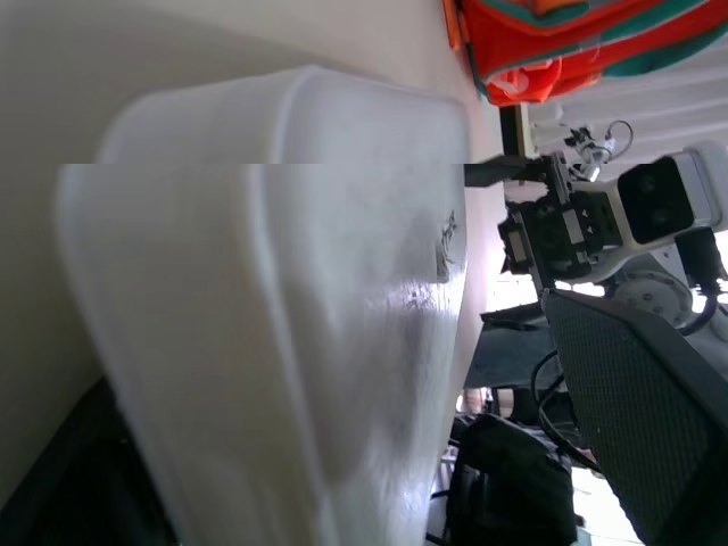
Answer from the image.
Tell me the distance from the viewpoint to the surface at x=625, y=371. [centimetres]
7.3 centimetres
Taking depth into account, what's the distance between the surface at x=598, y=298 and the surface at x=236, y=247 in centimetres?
7.2 centimetres
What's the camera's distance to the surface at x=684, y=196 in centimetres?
22.4 centimetres
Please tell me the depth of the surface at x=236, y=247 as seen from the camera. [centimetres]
6.1 centimetres
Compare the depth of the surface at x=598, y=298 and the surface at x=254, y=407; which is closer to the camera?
The surface at x=254, y=407
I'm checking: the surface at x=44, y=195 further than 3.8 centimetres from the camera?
Yes
